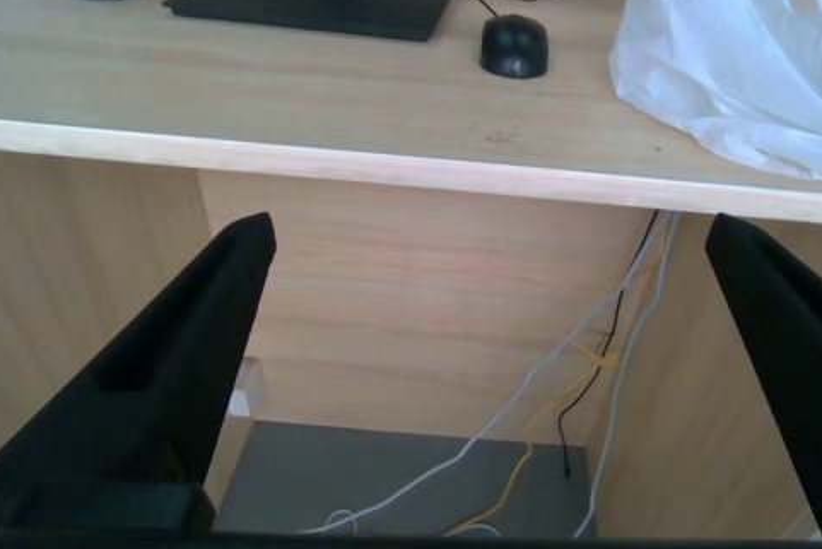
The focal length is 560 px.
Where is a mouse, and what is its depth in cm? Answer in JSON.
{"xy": [513, 35], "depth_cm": 39.5}
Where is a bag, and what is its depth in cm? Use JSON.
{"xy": [798, 52], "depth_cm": 28.3}
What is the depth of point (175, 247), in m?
0.777
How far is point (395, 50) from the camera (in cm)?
42.3
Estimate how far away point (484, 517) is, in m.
1.034
